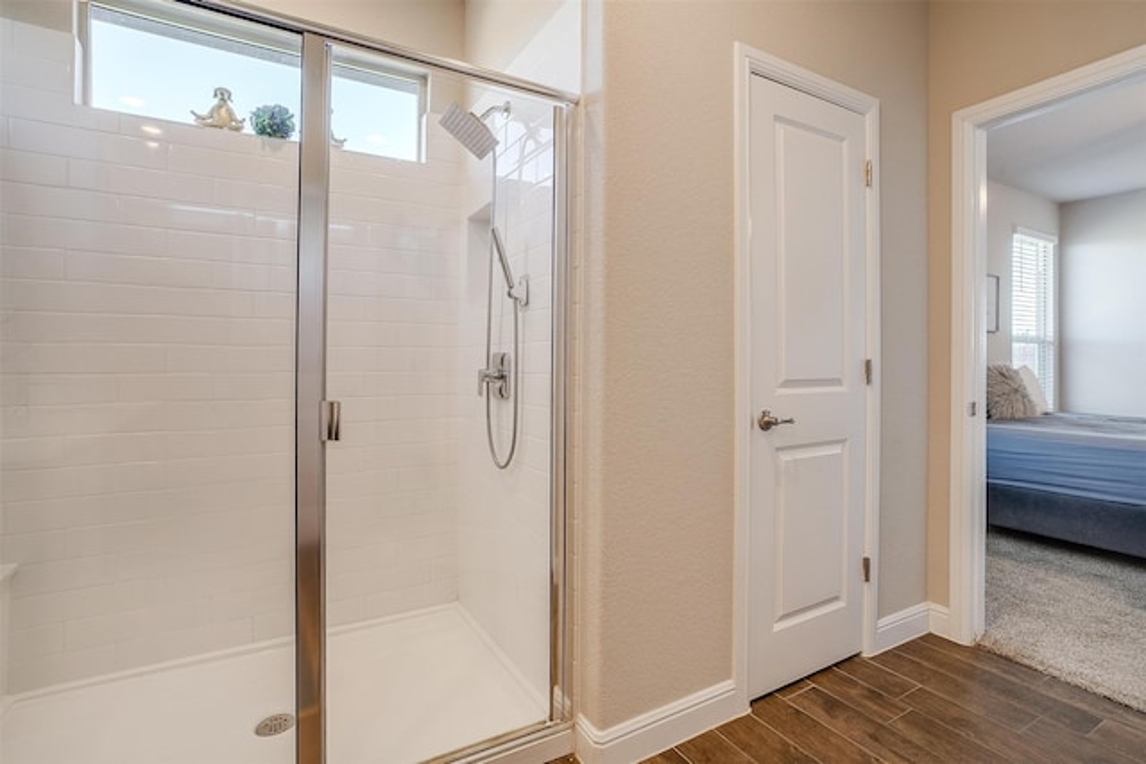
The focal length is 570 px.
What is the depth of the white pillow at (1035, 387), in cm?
481.6
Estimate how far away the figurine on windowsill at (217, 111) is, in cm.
215.6
